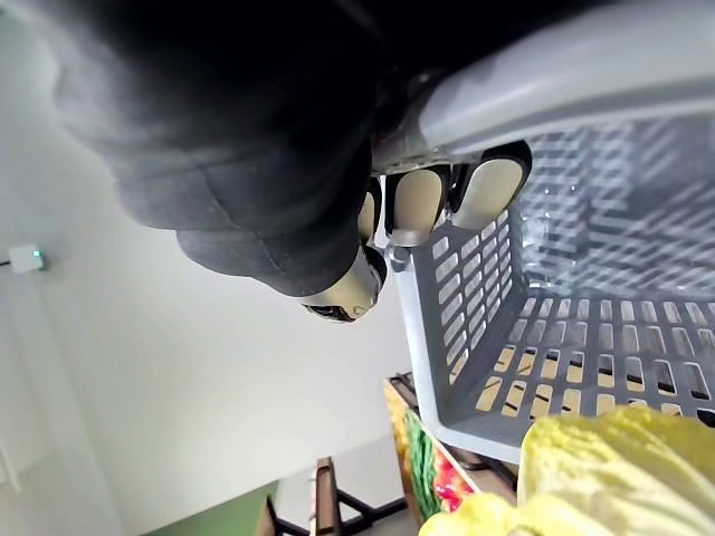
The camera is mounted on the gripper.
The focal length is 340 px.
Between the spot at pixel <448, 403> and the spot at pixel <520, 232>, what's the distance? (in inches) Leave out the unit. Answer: 7.0
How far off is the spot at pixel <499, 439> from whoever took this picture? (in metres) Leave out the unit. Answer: 0.239
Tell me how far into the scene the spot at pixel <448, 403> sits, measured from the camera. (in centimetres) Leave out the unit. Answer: 26.1
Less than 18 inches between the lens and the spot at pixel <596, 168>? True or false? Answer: true
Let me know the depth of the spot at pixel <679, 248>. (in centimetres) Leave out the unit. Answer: 26.5
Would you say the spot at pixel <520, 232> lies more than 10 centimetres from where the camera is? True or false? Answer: true
